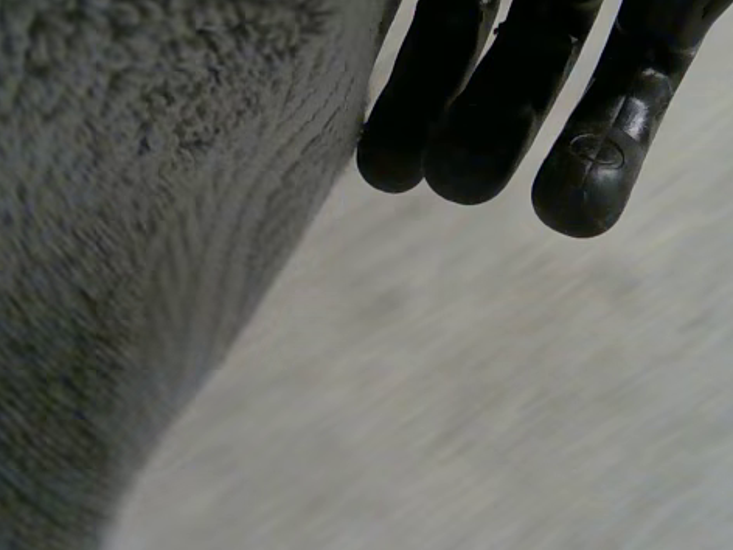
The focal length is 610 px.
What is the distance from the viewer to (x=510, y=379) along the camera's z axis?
0.51m

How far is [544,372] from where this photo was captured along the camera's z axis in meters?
0.51

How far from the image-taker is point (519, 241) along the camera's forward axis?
0.53m

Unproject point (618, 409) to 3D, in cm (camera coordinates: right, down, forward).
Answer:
(20.7, 11.0, 49.9)

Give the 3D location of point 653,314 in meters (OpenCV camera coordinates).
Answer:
(0.241, 0.033, 0.506)

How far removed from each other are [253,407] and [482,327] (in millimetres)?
206

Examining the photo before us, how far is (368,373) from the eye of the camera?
52.5 centimetres

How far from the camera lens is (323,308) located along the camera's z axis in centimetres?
53.7

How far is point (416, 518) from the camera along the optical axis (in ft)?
1.66

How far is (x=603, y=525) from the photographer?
1.602 feet

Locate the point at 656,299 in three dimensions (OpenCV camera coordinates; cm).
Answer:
(24.4, 2.0, 50.8)

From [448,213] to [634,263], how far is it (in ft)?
0.54

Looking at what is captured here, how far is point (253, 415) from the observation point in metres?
0.53

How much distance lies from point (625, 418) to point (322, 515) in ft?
0.85

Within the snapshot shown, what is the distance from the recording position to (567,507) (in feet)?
1.62

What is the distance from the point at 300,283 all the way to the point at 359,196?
93mm

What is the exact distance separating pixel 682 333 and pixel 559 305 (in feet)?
0.34

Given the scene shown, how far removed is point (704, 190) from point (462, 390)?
10.73 inches
